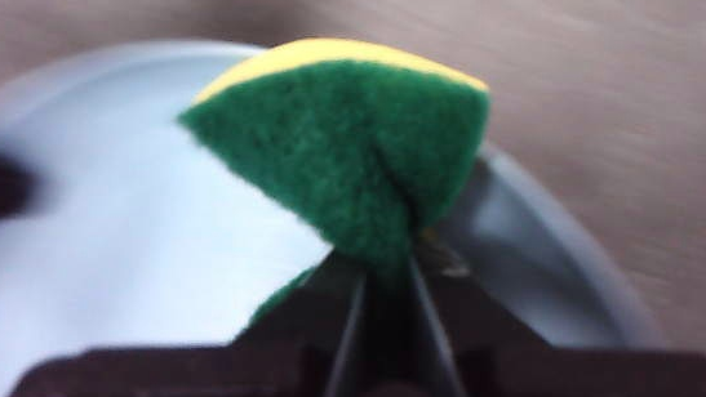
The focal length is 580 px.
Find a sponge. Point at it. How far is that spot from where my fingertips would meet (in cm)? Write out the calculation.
Where the fingertips would meet: at (386, 234), depth ≈ 13.4 cm
Sponge: at (355, 133), depth ≈ 11.1 cm
Forward = object depth − fingertip depth = 11.1 − 13.4 = -2.3 cm
Right of the fingertips ≈ -0.6 cm
Down from the fingertips ≈ -2.4 cm
Total distance = √(forward² + right² + down²) = √((-2.3)² + (-0.6)² + (-2.4)²) = 3.4 cm
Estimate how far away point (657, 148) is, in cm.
27.5
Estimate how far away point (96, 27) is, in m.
0.320
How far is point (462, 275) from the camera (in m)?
0.103
